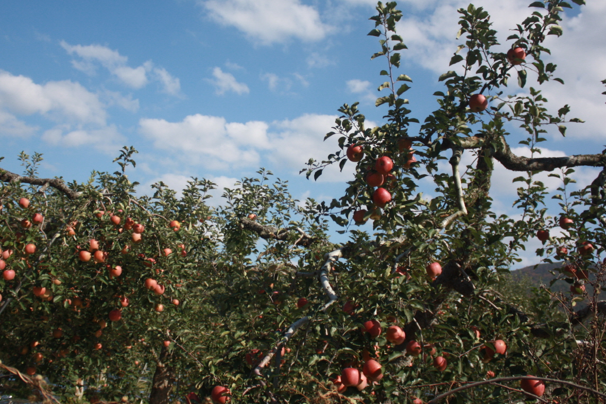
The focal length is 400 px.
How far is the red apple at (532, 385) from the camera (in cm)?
272.5
